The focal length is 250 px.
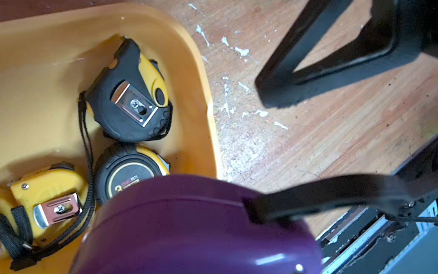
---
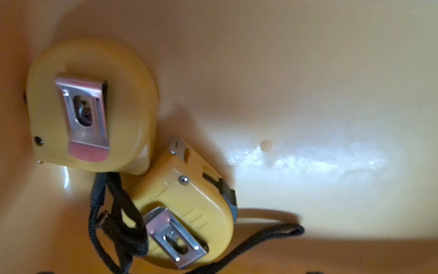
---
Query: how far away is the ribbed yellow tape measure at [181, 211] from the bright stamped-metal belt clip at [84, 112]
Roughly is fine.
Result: 2 inches
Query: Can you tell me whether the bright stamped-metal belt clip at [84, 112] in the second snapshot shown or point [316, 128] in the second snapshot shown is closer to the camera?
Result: the bright stamped-metal belt clip at [84, 112] in the second snapshot shown
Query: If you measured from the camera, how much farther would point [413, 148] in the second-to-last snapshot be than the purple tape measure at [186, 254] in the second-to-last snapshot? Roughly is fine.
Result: 14 inches
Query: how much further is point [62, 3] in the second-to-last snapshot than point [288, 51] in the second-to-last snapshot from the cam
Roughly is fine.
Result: 3 inches
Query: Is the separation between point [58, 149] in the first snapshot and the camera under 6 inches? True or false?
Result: false
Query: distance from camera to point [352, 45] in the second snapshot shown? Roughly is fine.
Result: 5 inches
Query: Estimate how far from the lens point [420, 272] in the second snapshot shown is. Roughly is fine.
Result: 6 inches
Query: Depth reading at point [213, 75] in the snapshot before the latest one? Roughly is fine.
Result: 10 inches
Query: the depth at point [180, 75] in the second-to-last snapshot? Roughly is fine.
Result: 8 inches
